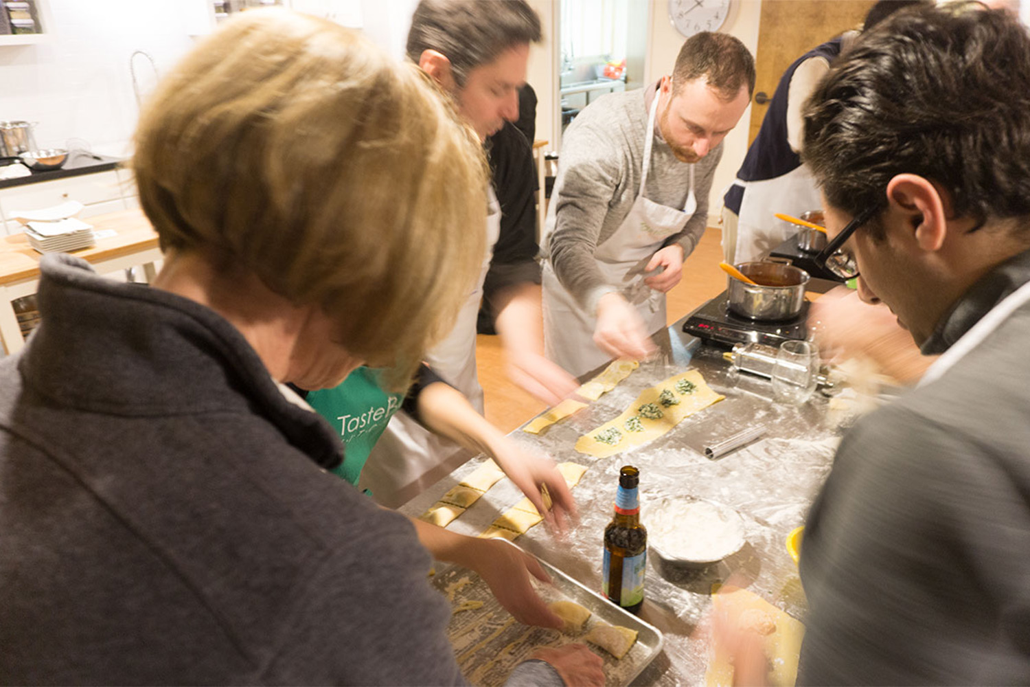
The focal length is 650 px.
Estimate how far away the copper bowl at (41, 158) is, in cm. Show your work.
Edges: (19, 158), (68, 154)
Real size ≈ 30.7 cm
Size in pixels = √((68 − 19)² + (158 − 154)²) = 49 px
Depth = focal length × real size ÷ size in pixels = 650 × 30.7 ÷ 49 = 407.2 cm
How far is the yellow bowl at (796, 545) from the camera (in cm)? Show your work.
Edges: (800, 525), (794, 564)
Real size ≈ 7.4 cm
Size in pixels = √((800 − 794)² + (564 − 525)²) = 39 px
Depth = focal length × real size ÷ size in pixels = 650 × 7.4 ÷ 39 = 123.3 cm
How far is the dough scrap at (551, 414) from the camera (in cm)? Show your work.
Edges: (526, 432), (580, 400)
Real size ≈ 16.7 cm
Size in pixels = √((580 − 526)² + (432 − 400)²) = 63 px
Depth = focal length × real size ÷ size in pixels = 650 × 16.7 ÷ 63 = 172.3 cm
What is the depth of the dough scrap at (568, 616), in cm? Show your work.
Edges: (552, 612), (591, 613)
Real size ≈ 6.6 cm
Size in pixels = √((591 − 552)² + (613 − 612)²) = 39 px
Depth = focal length × real size ÷ size in pixels = 650 × 6.6 ÷ 39 = 110.0 cm
